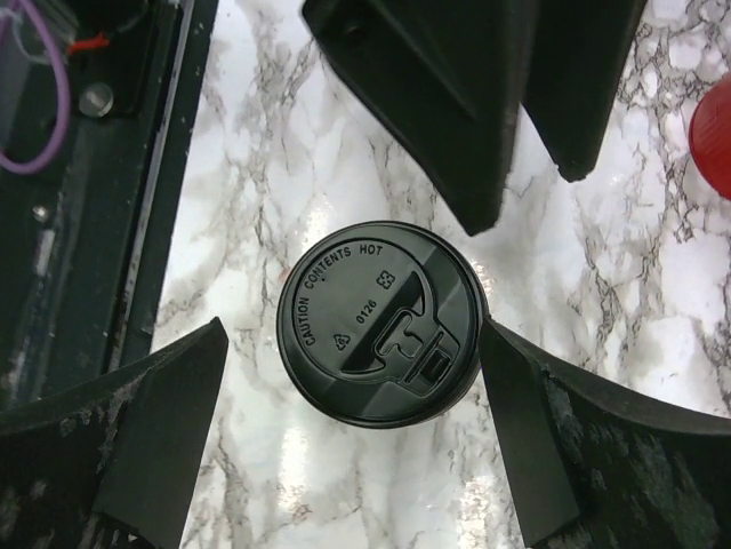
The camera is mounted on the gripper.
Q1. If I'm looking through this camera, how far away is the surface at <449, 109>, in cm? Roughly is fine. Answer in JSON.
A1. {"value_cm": 13}

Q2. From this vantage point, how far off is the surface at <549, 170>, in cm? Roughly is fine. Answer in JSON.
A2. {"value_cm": 31}

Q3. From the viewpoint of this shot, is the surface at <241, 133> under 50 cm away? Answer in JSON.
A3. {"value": true}

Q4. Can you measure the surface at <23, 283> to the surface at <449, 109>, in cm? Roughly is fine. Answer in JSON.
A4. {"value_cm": 36}

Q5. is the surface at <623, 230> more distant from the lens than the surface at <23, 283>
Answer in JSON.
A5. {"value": false}

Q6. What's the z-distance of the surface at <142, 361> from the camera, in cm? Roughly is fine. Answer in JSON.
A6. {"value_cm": 11}

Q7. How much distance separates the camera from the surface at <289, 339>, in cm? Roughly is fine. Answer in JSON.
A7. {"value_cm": 19}

